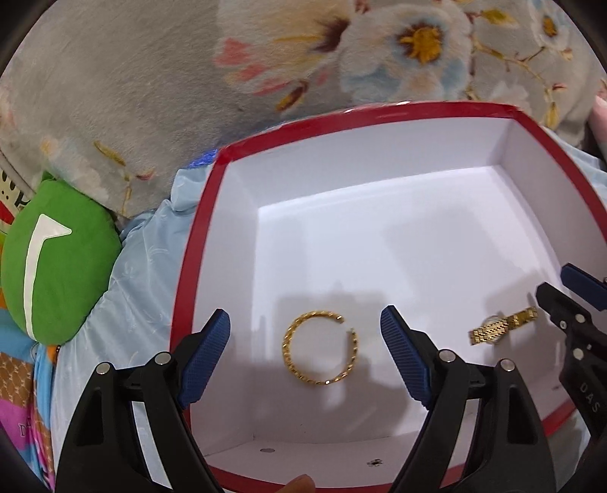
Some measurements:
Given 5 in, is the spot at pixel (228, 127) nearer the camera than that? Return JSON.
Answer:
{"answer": false}
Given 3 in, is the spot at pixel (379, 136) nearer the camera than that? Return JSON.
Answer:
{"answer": false}
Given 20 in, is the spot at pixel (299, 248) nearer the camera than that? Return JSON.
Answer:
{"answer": true}
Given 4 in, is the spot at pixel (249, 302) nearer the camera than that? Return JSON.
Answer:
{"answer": false}
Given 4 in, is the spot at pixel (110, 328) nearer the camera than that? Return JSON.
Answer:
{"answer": false}
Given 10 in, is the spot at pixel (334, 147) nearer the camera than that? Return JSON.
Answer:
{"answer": true}
